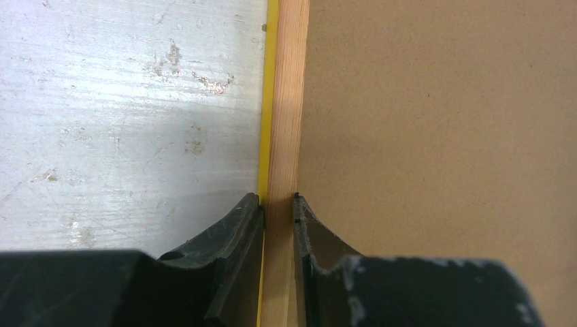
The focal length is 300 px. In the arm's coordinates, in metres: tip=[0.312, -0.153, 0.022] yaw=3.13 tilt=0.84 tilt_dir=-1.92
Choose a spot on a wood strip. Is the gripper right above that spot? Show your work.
Wood strip: at (279, 211)
Where the gripper would land: (276, 200)
Offset right in the image ~ 0.000 m
Offset up in the image ~ -0.004 m
Image right, in the arm's axes = (cos(yaw), sin(yaw)) = (cos(3.13), sin(3.13)) = (-1.000, 0.012)
Image up, in the arm's axes = (-sin(yaw), cos(yaw)) = (-0.012, -1.000)
Move = offset right * image right + offset up * image up = 0.000 * (-1.000, 0.012) + (-0.004) * (-0.012, -1.000) = (0.000, 0.004) m
Goal = tip + move = (0.312, -0.153) + (0.000, 0.004) = (0.312, -0.149) m
Distance to move = sqrt(0.000**2 + 0.004**2) = 0.004 m
Lined up (within 0.02 m)? 0.004 < 0.02, so yes
